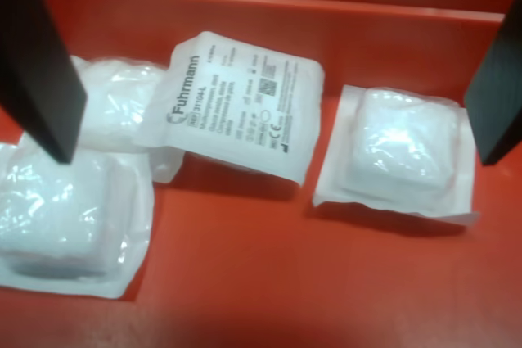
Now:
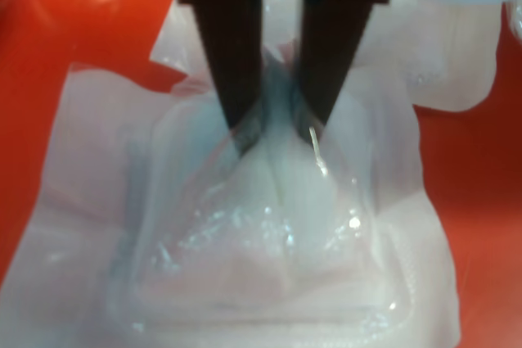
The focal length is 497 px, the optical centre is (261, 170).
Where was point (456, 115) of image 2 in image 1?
[165, 186]
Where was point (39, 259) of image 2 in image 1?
out of view
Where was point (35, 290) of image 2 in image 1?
out of view
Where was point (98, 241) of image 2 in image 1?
out of view
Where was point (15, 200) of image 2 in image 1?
out of view
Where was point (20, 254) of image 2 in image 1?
out of view
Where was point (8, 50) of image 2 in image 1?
out of view
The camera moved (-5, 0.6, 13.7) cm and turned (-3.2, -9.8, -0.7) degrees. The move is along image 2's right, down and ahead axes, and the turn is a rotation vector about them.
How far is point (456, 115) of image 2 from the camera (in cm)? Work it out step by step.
In image 1: (165, 186)
Lens distortion: small
Without the rotation = (165, 186) rotated by (3.2, 9.8, 0.7) degrees = (251, 157)
Disparity in x = 251 − 456 = -205 px
Pixels from centre = 251 − 261 = -10 px
Depth = (focal length × move right − pixels from centre × move ahead) / disparity = (497 × (-5) − (-10) × 13.7) / (-205) = (-2485 − (-137)) / (-205) = -2348 / (-205) = 11.5 cm
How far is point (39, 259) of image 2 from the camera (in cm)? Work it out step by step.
In image 1: out of view, so can't triangulate
Depth by eye ≈ 10.2 cm
